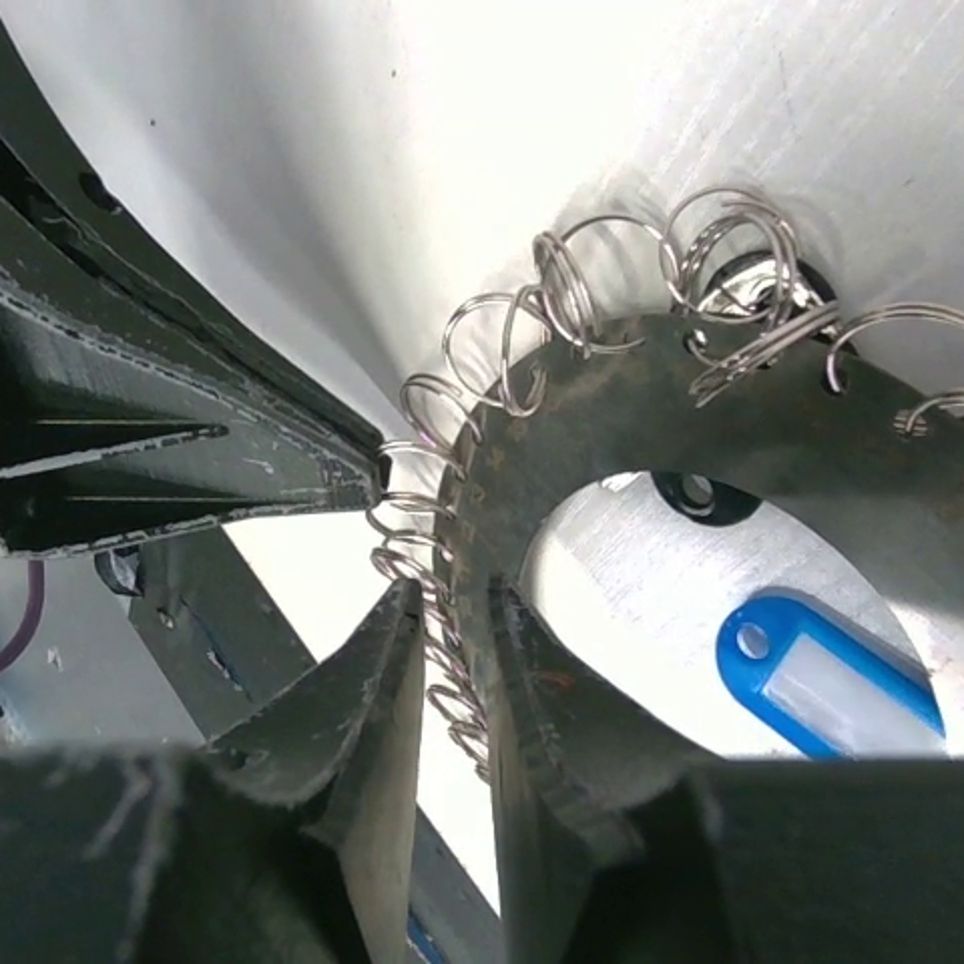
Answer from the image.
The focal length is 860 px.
the blue-tagged key sideways distance from gripper	5.6 cm to the right
